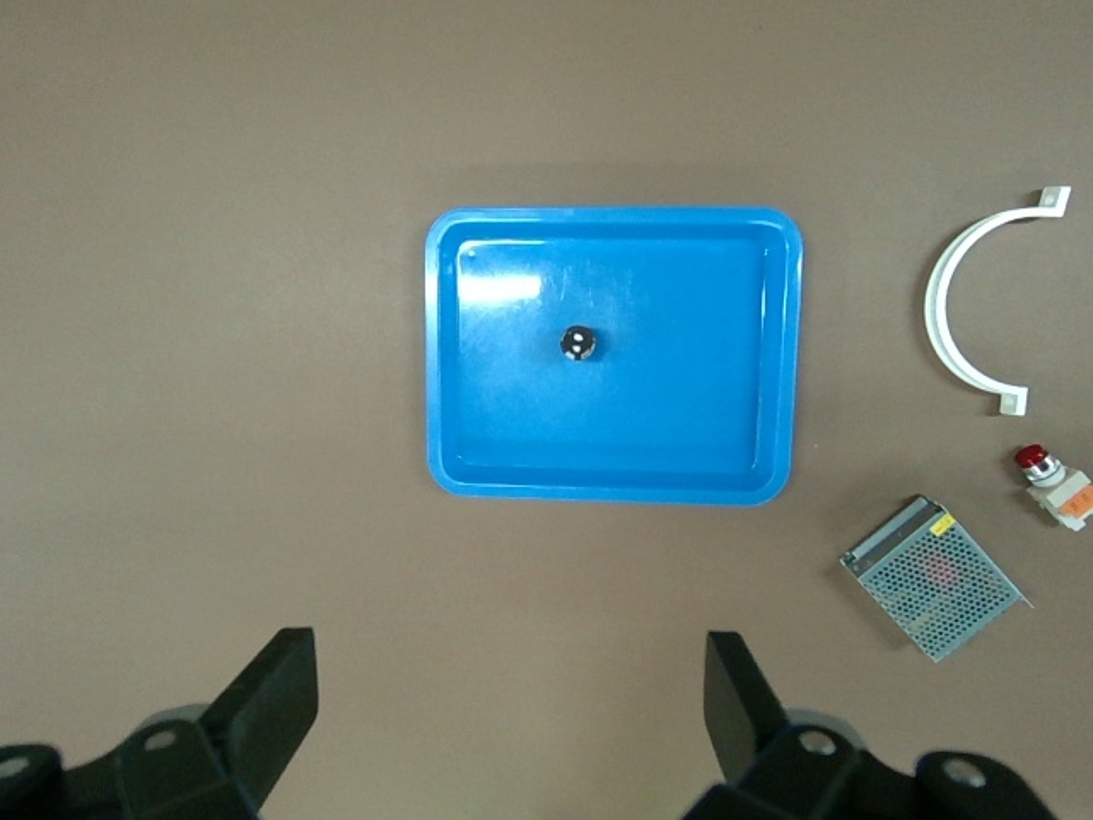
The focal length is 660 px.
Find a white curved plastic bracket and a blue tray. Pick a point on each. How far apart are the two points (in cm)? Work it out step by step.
White curved plastic bracket: pixel (1052, 197), depth: about 56.0 cm
Blue tray: pixel (677, 409), depth: about 63.1 cm
Difference in the image plane: about 35.7 cm
Depth difference = 63.1 - 56.0 = 7.1 cm
Straight-line distance = sqrt(difference in the image plane^2 + depth difference^2) = sqrt(35.7^2 + 7.1^2) = 36.4 cm
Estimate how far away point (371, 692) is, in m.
0.70
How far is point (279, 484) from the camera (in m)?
0.67
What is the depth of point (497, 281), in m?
0.62
